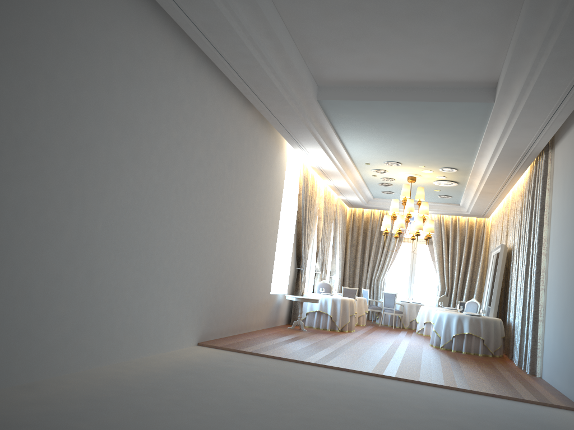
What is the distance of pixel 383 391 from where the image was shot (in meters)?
6.07

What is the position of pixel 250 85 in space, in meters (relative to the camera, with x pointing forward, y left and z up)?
(7.71, 0.56, 2.01)

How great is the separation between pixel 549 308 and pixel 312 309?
5.64m

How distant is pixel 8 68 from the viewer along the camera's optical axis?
4.02 metres

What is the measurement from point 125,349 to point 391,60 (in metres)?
5.43

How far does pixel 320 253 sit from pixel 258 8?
991cm

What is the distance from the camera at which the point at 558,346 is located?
7.69m

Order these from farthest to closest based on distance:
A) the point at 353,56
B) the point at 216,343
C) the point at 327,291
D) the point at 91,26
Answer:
the point at 327,291 > the point at 216,343 > the point at 353,56 > the point at 91,26

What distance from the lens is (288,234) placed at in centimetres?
1268

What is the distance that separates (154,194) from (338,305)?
7340mm

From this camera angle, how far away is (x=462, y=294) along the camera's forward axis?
1747cm

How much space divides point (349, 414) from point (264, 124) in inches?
252

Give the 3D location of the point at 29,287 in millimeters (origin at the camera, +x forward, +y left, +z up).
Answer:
(4423, 2292, -646)

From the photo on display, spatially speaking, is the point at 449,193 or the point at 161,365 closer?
the point at 161,365

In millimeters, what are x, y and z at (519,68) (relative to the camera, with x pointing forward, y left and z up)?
(6508, -3042, 1926)

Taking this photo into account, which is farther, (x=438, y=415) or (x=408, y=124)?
(x=408, y=124)

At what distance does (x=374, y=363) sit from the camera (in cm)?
796

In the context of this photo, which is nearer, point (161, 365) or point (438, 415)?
point (438, 415)

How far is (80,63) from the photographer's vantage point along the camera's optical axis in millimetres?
4811

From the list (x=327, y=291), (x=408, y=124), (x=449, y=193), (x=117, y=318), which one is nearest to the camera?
(x=117, y=318)

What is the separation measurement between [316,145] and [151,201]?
5228 millimetres

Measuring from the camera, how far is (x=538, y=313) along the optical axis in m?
9.00

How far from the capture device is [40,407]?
3865 mm
